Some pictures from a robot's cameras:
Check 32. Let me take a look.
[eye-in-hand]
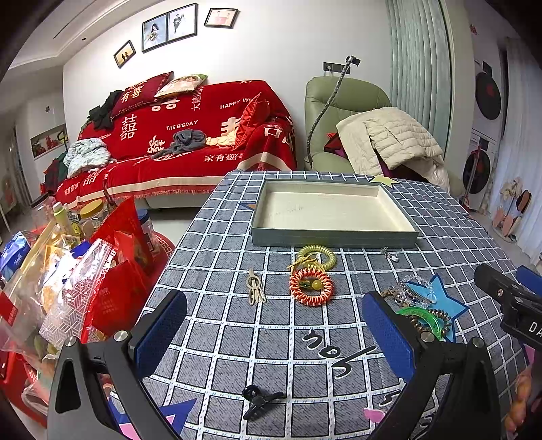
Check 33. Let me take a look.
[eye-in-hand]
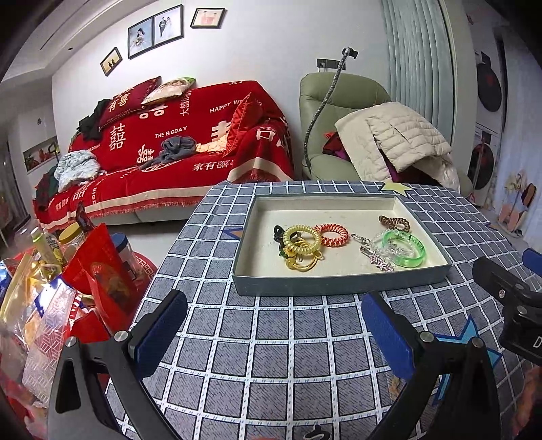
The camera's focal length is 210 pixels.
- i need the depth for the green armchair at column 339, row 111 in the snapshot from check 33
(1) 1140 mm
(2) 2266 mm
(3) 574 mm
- 1
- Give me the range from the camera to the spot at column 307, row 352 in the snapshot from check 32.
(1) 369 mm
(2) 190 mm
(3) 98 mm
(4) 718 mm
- 2
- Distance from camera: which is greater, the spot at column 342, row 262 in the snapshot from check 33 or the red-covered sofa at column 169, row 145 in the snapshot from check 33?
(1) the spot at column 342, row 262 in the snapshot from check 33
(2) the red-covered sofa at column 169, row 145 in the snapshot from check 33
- 2
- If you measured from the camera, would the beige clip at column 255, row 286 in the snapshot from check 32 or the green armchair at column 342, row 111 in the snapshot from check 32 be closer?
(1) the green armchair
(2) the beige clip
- 2
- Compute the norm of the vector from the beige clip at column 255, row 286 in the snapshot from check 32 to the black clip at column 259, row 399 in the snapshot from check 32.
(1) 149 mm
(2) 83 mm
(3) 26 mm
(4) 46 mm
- 1
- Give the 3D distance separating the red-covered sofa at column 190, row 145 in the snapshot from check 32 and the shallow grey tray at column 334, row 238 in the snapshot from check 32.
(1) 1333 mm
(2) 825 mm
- 1
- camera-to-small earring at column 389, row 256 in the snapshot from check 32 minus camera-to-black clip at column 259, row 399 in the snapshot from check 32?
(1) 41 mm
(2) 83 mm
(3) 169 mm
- 3
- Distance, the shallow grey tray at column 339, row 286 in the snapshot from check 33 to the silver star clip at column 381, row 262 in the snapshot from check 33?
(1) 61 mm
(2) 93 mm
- 2
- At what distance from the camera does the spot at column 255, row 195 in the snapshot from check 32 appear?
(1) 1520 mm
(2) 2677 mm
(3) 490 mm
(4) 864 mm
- 3
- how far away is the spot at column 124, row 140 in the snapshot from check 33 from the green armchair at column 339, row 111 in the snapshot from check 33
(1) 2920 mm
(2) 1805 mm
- 2
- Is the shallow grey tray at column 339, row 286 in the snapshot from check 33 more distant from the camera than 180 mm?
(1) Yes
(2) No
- 1
